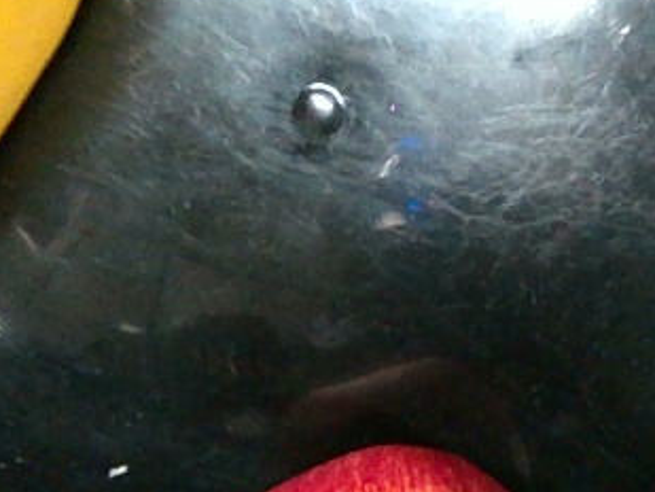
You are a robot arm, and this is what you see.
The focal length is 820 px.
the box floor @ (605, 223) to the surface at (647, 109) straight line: 2.2 centimetres
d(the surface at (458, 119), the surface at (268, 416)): 6.9 centimetres
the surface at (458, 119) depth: 15.1 centimetres
